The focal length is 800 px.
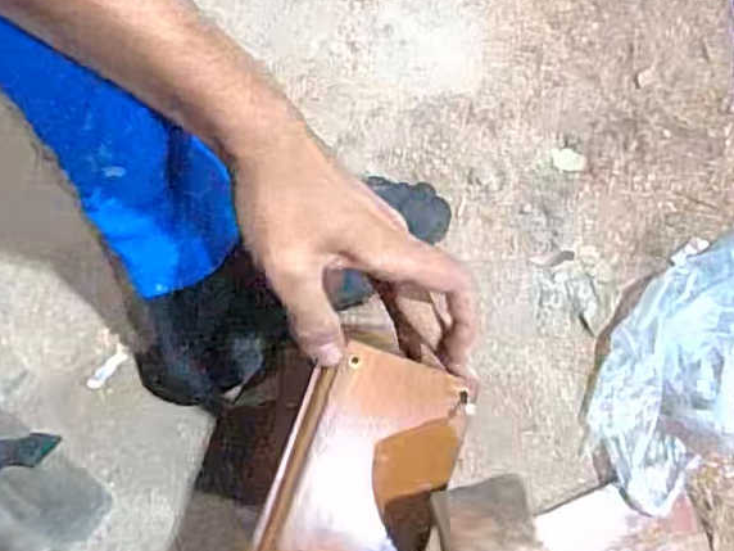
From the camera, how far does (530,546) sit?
0.343m

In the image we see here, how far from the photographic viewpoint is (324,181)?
0.372 m

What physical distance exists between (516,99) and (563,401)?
0.261 metres

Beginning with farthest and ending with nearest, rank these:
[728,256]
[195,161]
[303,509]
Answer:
[728,256]
[195,161]
[303,509]

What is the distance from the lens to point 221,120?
35.0 cm

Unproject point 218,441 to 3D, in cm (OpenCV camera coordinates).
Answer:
(-11.2, 12.6, 61.2)

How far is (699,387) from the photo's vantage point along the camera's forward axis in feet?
2.006

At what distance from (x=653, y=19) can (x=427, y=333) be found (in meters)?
0.447

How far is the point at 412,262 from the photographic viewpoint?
0.384m

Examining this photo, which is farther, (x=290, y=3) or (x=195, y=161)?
(x=290, y=3)

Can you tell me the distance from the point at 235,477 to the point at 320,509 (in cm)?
21.8

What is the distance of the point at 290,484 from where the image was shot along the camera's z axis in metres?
0.406

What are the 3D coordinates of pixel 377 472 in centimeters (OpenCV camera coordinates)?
(0.6, 10.1, 41.1)

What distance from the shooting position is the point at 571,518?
60.4 centimetres

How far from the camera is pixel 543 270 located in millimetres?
651

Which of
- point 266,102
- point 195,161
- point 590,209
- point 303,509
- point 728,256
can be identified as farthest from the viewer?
point 590,209

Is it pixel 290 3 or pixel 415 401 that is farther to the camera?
pixel 290 3

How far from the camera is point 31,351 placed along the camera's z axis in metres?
0.640

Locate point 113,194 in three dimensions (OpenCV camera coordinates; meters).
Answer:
(-0.147, -0.047, 0.475)

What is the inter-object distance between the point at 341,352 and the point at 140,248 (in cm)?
16.5

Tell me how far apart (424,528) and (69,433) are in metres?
0.334

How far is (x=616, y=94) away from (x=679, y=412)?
0.922ft

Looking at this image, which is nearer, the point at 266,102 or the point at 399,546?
the point at 266,102
